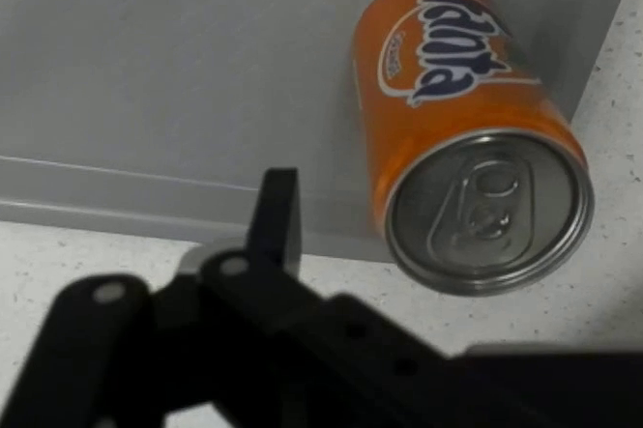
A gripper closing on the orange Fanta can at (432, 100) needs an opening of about 5 cm.
